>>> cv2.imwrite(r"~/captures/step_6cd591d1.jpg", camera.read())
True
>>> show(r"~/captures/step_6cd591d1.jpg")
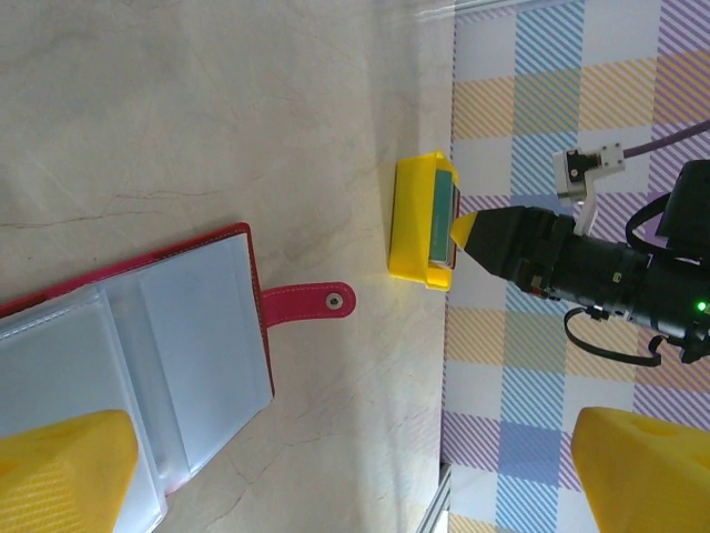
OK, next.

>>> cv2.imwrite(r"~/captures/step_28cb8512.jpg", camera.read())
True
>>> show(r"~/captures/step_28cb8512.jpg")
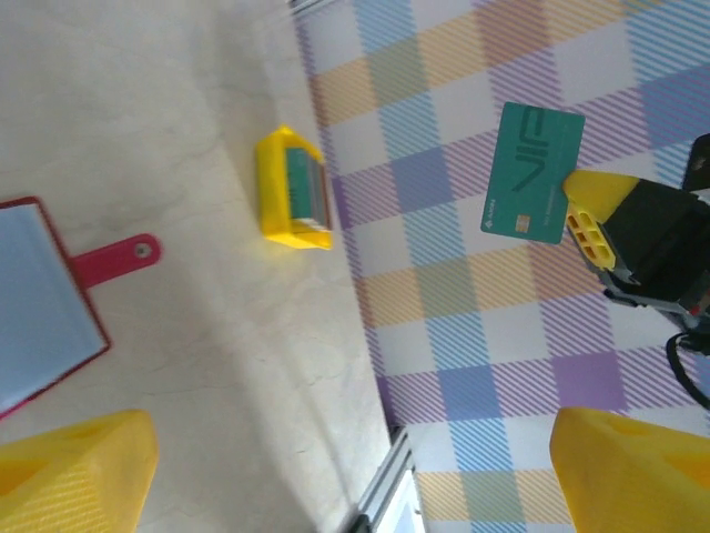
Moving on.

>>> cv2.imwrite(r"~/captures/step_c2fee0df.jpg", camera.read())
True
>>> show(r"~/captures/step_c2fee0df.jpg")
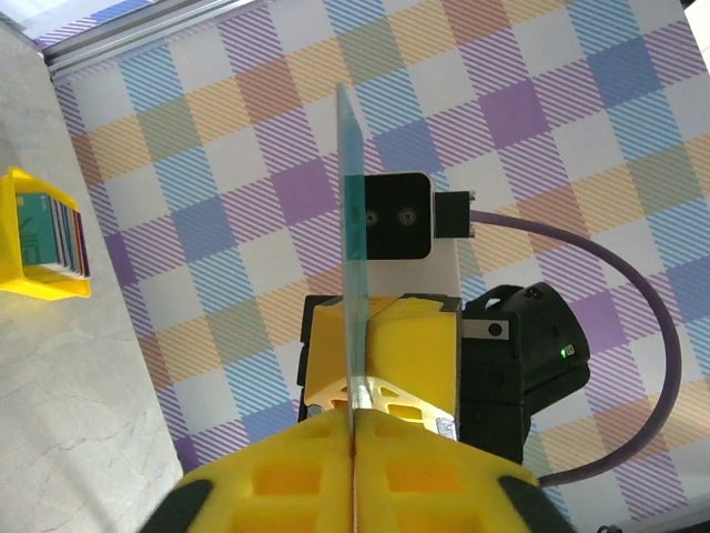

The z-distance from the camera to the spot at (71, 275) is 19 inches.
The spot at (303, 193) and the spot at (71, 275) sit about 14 inches from each other.
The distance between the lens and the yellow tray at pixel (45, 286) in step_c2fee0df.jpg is 17 inches.
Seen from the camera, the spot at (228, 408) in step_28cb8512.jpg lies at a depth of 15 inches.
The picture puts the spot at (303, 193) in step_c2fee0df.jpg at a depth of 28 inches.
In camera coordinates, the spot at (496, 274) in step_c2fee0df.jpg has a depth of 27 inches.
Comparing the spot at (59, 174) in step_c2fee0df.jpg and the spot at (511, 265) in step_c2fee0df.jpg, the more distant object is the spot at (511, 265) in step_c2fee0df.jpg.
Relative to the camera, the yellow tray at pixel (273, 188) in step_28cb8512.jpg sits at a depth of 18 inches.
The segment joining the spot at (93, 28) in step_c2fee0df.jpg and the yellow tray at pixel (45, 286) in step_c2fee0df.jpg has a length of 19 inches.
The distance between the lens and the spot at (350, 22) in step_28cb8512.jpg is 28 inches.
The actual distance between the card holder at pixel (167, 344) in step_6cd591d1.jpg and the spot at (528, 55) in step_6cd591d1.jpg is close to 26 inches.
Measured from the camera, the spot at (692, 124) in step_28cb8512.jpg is 22 inches away.
